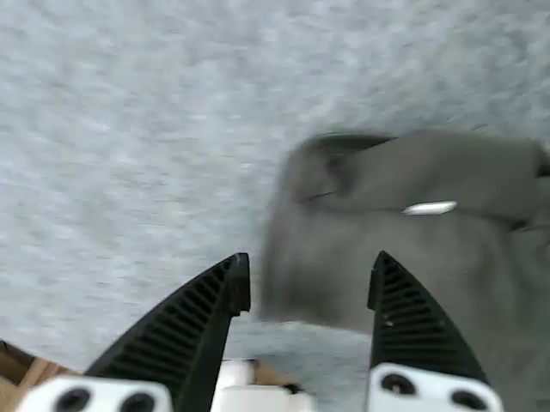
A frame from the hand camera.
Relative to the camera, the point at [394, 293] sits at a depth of 10.5 cm.
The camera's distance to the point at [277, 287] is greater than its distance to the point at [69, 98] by 3.9 cm.
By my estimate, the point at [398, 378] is 7.6 cm from the camera.
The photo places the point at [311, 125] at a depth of 16.8 cm.
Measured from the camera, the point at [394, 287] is 10.7 cm away.
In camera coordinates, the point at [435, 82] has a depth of 16.0 cm.
